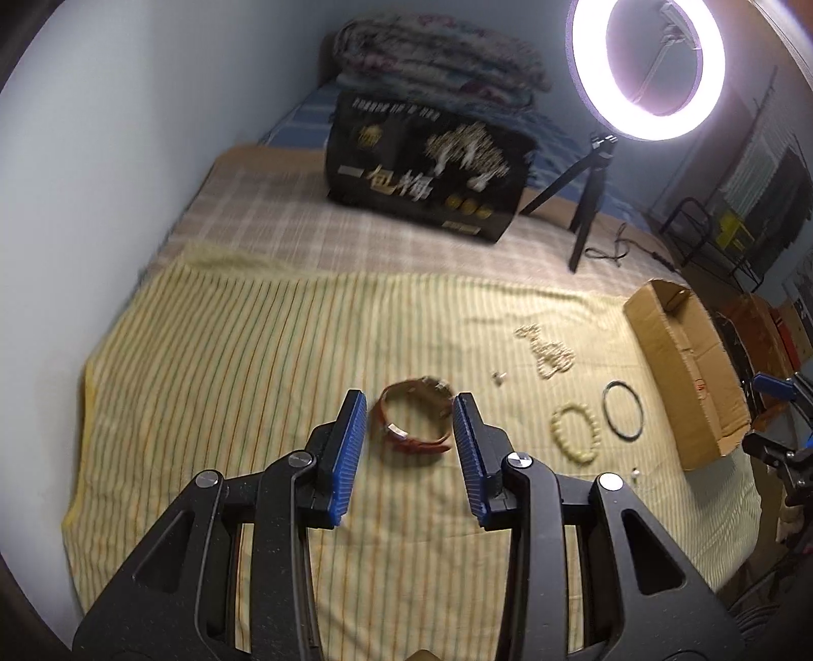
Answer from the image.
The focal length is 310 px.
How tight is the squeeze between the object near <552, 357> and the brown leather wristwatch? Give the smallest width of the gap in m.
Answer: 0.11m
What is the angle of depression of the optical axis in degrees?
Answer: 54 degrees
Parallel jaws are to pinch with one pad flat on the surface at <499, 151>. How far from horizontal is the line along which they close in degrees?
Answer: 19 degrees
